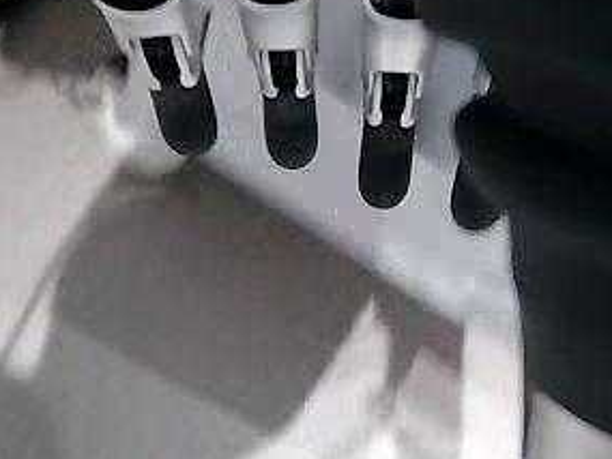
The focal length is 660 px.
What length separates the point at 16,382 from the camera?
24.13 inches

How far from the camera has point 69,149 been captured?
2.329 feet

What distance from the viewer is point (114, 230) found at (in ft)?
2.285

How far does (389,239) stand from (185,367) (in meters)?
0.264

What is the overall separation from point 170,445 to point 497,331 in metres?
0.332

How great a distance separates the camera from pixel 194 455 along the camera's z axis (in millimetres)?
632

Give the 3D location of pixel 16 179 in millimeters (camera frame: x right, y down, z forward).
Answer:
(-290, -47, 688)

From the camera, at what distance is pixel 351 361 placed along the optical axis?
72.0cm

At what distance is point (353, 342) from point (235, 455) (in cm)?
18.3

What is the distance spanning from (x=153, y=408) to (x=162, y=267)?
14.9 centimetres

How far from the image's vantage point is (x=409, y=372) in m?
0.737

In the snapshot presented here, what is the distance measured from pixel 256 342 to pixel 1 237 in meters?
0.270

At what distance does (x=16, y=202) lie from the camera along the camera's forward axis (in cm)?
68.0

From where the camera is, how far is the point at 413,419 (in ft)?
2.354

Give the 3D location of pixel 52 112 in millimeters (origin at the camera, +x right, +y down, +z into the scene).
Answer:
(-261, -116, 719)

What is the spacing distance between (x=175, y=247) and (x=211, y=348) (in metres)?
0.115

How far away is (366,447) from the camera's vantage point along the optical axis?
688 millimetres

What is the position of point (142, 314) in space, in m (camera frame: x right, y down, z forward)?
(-0.167, 0.087, 0.672)
